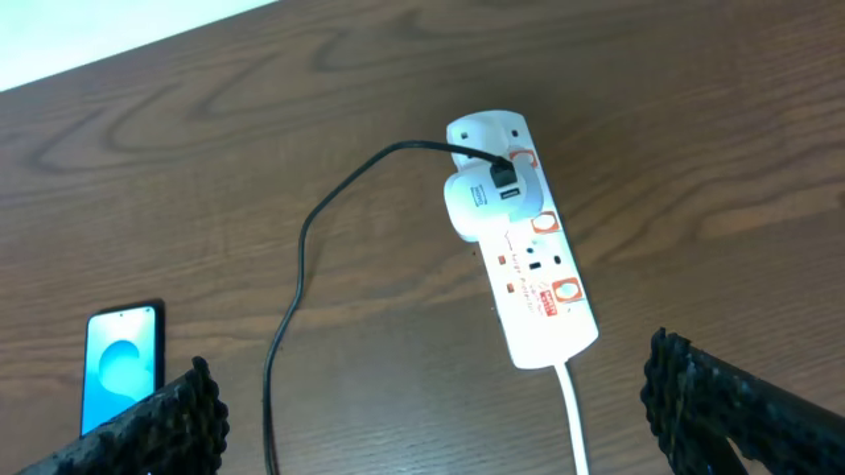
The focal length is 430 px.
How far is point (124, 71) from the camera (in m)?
0.464
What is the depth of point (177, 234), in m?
0.407
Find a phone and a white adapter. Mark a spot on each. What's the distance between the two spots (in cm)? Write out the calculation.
Phone: pixel (124, 334), depth ~ 38.2 cm
White adapter: pixel (506, 218), depth ~ 30.2 cm
Offset across the image ~ 34.2 cm
Depth offset = 38.2 - 30.2 = 8.0 cm
Total distance = sqrt(offset across the image**2 + depth offset**2) = sqrt(34.2**2 + 8.0**2) = 35.1 cm
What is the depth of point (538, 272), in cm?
32.0
